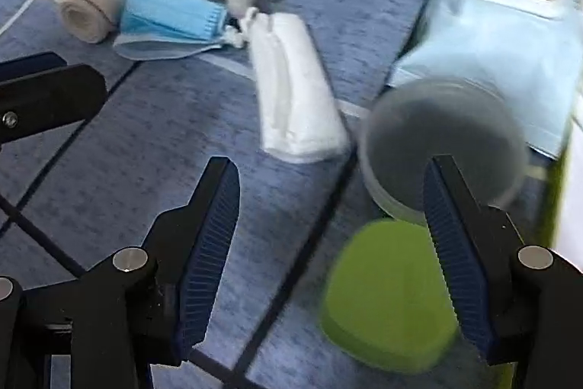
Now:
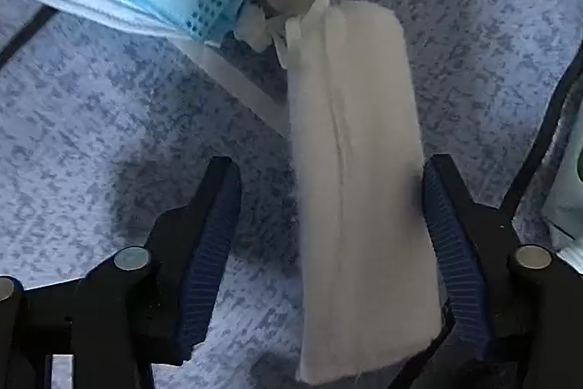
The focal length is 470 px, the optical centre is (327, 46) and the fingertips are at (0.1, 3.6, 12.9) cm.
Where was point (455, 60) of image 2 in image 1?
[339, 31]
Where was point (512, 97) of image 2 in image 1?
[374, 38]
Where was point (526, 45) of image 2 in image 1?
[381, 15]
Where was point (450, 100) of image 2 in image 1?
[338, 47]
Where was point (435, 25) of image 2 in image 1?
[328, 22]
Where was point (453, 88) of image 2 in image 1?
[339, 42]
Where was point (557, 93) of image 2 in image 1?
[406, 33]
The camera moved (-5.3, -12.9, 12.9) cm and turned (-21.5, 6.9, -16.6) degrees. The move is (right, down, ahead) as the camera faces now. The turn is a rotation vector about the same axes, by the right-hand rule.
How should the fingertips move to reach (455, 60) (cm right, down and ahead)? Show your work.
In image 1: (339, 31)
Lens distortion: small
Corrected for the turn = (339, 31) rotated by (21.5, -6.9, 16.6) degrees = (312, -159)
Shift in y = -159 - 60 = -219 px
Pixels from centre = -159 - 46 = -205 px
Depth = (focal length * move down - pixels from centre * move ahead) / shift = (470 * (-12.9) - (-205) * 12.9) / (-219) = (-6063 - (-2644.5)) / (-219) = -3418.5 / (-219) = 15.6 cm
Right of the camera = (x - centre x) * depth / focal length = (455 - 327) * 15.6 / 470 = 4.2 cm
Down from the camera = (y - centre y) * depth / focal length = (60 - 46) * 15.6 / 470 = 0.5 cm
Offset = (right, down, depth) - fingertips = (4.2, 0.5, 15.6) - (0.1, 3.6, 12.9) = (4.1, -3.1, 2.7) cm
If I closed now, would that point be between the fingertips? no
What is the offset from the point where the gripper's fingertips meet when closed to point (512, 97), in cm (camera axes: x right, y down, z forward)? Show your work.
In image 1: (374, 38)
Lens distortion: small
Corrected for the turn = (374, 38) rotated by (21.5, -6.9, 16.6) degrees = (346, -139)
Shift in y = -139 - 97 = -236 px
Pixels from centre = -139 - 46 = -185 px
Depth = (focal length * move down - pixels from centre * move ahead) / shift = (470 * (-12.9) - (-185) * 12.9) / (-236) = (-6063 - (-2386.5)) / (-236) = -3676.5 / (-236) = 15.6 cm
Right of the camera ~ 6.5 cm
Down from the camera ~ 1.8 cm
Offset = (right, down, depth) - fingertips = (6.5, 1.8, 15.6) - (0.1, 3.6, 12.9) = (6.4, -1.8, 2.7) cm
If I closed now, would that point be between the fingertips? no
